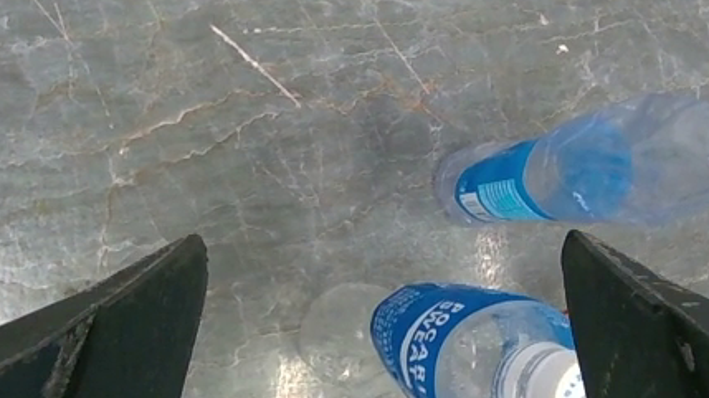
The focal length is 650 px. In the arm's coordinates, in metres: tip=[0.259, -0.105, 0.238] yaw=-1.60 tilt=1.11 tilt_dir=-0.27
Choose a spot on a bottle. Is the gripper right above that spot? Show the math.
Bottle: at (653, 159)
Spot straight below the gripper: (208, 270)
Error right in the image ≈ 0.148 m
Error up in the image ≈ 0.042 m
Image right, in the arm's axes = (cos(yaw), sin(yaw)) = (cos(-1.60), sin(-1.60)) = (-0.029, -1.000)
Image up, in the arm's axes = (-sin(yaw), cos(yaw)) = (1.000, -0.029)
Move = error right × image right + error up × image up = 0.148 × (-0.029, -1.000) + 0.042 × (1.000, -0.029) = (0.038, -0.149) m
New position = tip + move = (0.259, -0.105) + (0.038, -0.149) = (0.297, -0.254) m
Length of the move = √(0.038² + (-0.149)²) = 0.154 m
Lined up (within 0.02 m)? 0.154 ≥ 0.02, so no
